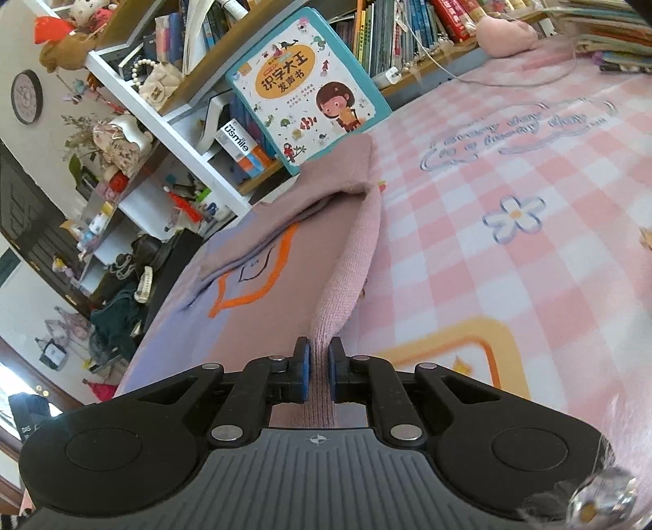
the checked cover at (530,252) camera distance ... 5.4 inches
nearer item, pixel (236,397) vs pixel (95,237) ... Pixel (236,397)
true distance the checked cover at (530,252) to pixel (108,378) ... 114.8 inches
